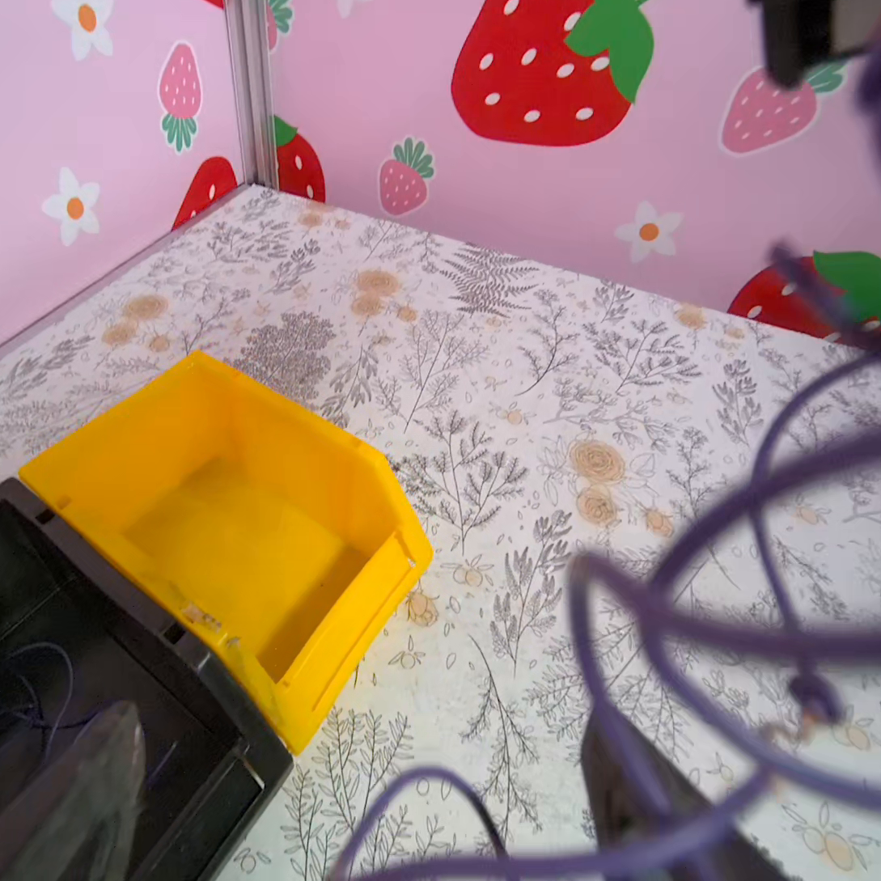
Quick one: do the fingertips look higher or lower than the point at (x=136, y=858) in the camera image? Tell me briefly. The fingertips are higher in the camera image.
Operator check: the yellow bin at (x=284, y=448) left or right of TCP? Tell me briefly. Should be left.
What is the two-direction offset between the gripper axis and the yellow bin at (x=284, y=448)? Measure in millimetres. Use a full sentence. It's 50 mm left and 74 mm down in the gripper's frame.
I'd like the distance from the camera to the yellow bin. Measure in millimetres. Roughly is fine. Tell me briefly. I'd say 319 mm.
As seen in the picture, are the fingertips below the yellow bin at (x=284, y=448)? Yes.
